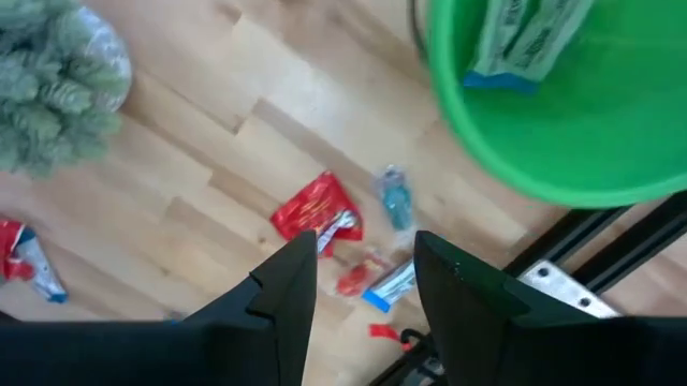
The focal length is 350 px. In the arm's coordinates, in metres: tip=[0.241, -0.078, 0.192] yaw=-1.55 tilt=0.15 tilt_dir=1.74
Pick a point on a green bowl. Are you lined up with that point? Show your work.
Green bowl: pixel (558, 139)
Going straight down, the gripper lands at: (389, 125)
Error right in the picture ≈ 0.099 m
Error up in the picture ≈ 0.010 m (as if seen from straight overhead; perspective puts the point's pixel below the landing spot)
Picture right, in the arm's axes = (cos(yaw), sin(yaw)) = (cos(-1.55), sin(-1.55)) = (0.021, -1.000)
Picture up, in the arm's axes = (-sin(yaw), cos(yaw)) = (1.000, 0.021)
Move = error right * picture right + error up * picture up = 0.099 * (0.021, -1.000) + 0.010 * (1.000, 0.021) = (0.012, -0.099) m
Goal = tip + move = (0.241, -0.078) + (0.012, -0.099) = (0.253, -0.177) m
Length of the move = sqrt(0.012^2 + (-0.099)^2) = 0.100 m
Lined up (within 0.02 m)? 0.100 >= 0.02, so no
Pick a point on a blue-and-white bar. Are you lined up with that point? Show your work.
Blue-and-white bar: pixel (527, 39)
Going straight down, the gripper lands at: (389, 125)
Error right in the picture ≈ 0.090 m
Error up in the picture ≈ 0.066 m
Picture right, in the arm's axes = (cos(yaw), sin(yaw)) = (cos(-1.55), sin(-1.55)) = (0.021, -1.000)
Picture up, in the arm's axes = (-sin(yaw), cos(yaw)) = (1.000, 0.021)
Move = error right * picture right + error up * picture up = 0.090 * (0.021, -1.000) + 0.066 * (1.000, 0.021) = (0.068, -0.089) m
Goal = tip + move = (0.241, -0.078) + (0.068, -0.089) = (0.309, -0.167) m
Length of the move = sqrt(0.068^2 + (-0.089)^2) = 0.112 m
Lined up (within 0.02 m)? 0.112 >= 0.02, so no
